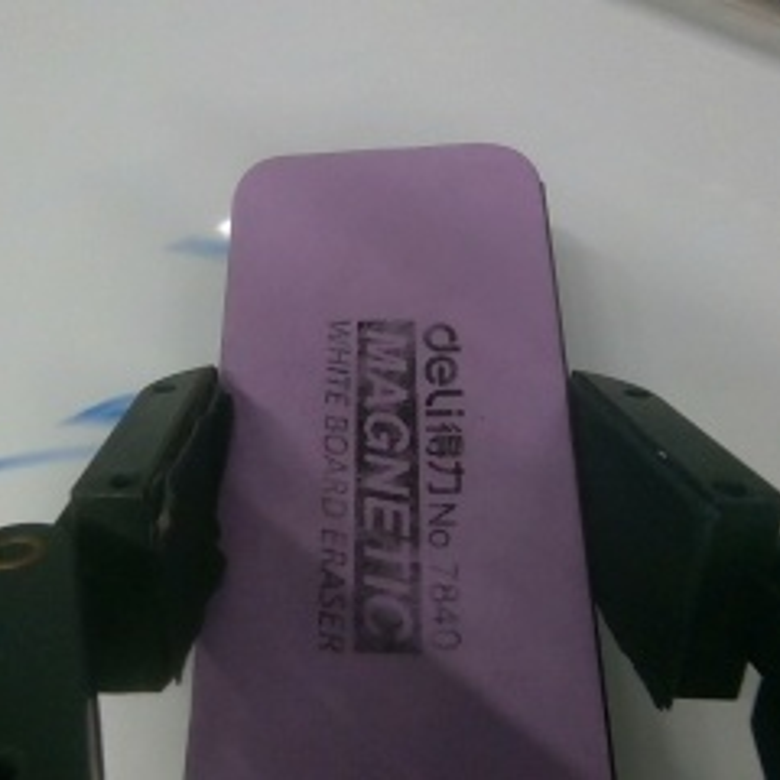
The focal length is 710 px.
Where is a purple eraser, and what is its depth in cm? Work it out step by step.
Pixel: (401, 651)
Edge pixels: (229, 463), (573, 463)
Size in the image = 573 - 229 = 344 px
Physical size ≈ 4.2 cm
Distance from the camera = focal length × physical size / size in the image = 710 × 4.2 / 344 = 8.7 cm
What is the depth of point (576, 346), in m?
0.131
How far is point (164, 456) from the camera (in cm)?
7.4
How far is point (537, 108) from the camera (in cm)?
15.2
